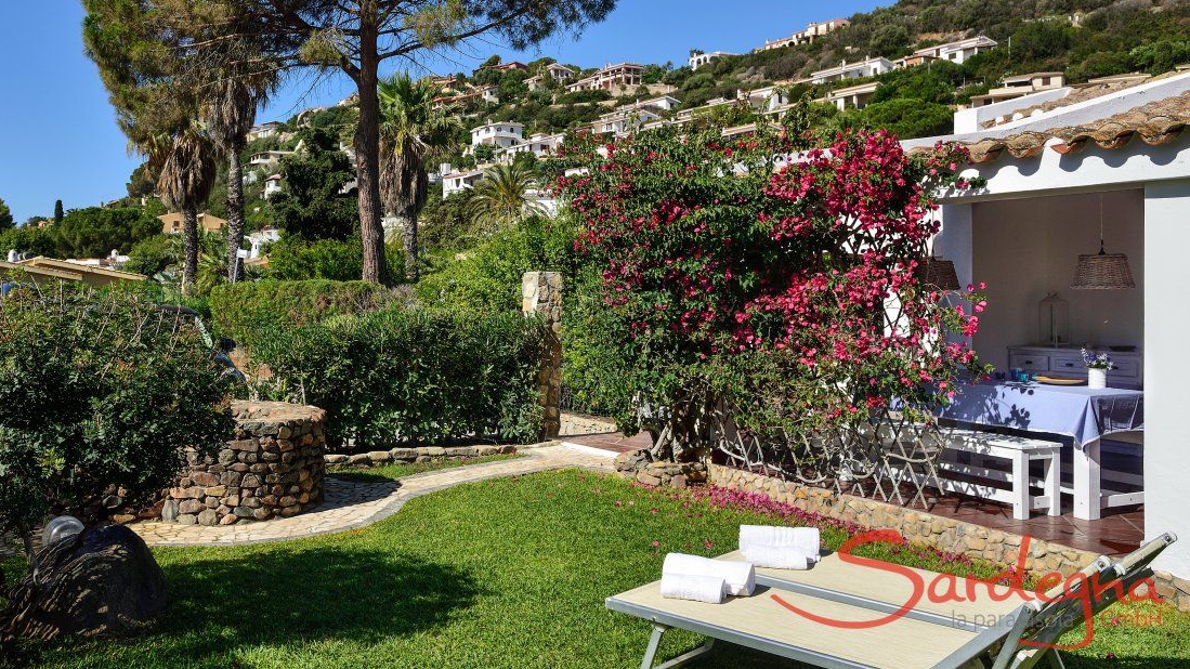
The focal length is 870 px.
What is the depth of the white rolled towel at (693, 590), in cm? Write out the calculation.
Opposite edges: (659, 583), (725, 591)
Physical span ≈ 32.4 cm
Span in the image = √((725 − 659)² + (591 − 583)²) = 66 px
Distance = focal length × physical span / span in the image = 870 × 32.4 / 66 = 427.1 cm
